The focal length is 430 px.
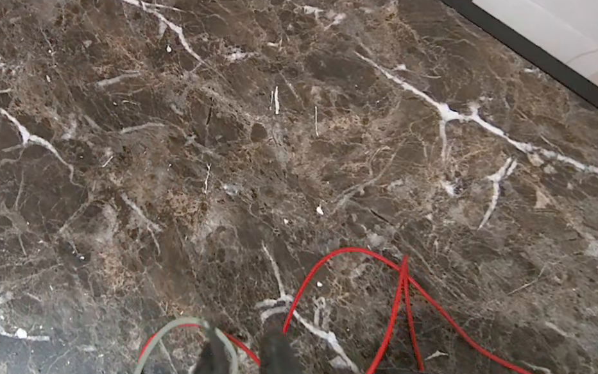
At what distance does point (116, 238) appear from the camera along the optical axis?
370 millimetres

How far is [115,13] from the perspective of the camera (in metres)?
0.404

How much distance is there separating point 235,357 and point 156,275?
8.9 centimetres

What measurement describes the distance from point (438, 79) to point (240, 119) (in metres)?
0.194

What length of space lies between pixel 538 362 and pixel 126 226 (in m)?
0.349

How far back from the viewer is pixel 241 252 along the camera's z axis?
0.380 metres

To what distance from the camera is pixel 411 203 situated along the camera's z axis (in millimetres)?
403

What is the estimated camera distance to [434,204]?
1.328 feet

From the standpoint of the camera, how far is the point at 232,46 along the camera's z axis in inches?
16.18

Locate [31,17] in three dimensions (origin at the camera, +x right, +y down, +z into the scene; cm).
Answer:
(-27.6, -16.2, 39.5)

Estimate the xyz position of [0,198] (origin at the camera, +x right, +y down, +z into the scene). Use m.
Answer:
(-0.269, 0.010, 0.365)

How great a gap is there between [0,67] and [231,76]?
0.231 meters

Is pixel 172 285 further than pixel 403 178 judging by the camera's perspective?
No

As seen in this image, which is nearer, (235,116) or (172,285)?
(172,285)

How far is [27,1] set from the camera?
39.7 cm

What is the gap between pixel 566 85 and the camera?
439 mm

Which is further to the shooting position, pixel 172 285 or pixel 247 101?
pixel 247 101
